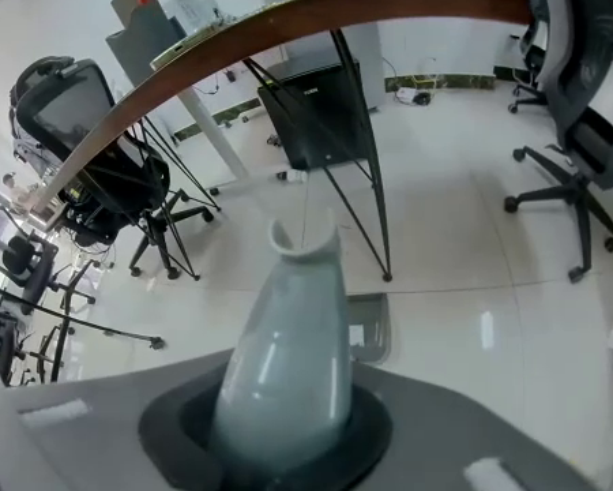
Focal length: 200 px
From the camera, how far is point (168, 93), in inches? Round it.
~5 inches.
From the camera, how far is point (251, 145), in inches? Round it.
~56 inches.
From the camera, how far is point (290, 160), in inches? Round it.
~42 inches.
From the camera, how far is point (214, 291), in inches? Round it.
~35 inches.
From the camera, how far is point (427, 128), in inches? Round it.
~42 inches.
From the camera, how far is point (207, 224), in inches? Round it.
~44 inches.
